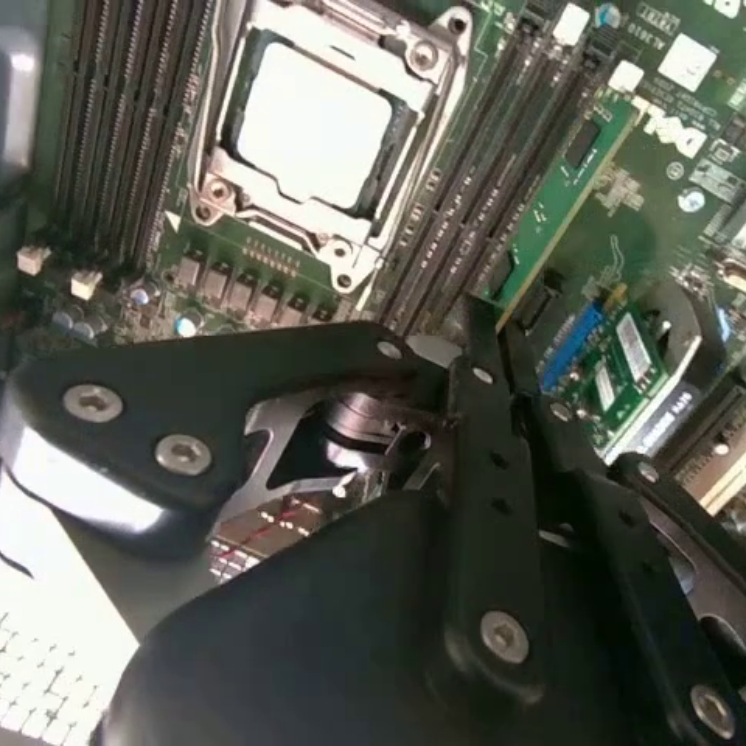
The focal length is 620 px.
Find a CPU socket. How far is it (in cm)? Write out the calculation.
Pixel: (339, 104)
Edge pixels: (226, 91), (430, 159)
Size in the image = sqrt((430 - 226)^2 + (159 - 91)^2) = 215 px
Actual size: about 6.9 cm
Distance = focal length * actual size / size in the image = 620 * 6.9 / 215 = 19.9 cm
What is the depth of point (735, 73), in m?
0.185
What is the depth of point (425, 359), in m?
0.125
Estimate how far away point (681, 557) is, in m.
0.109
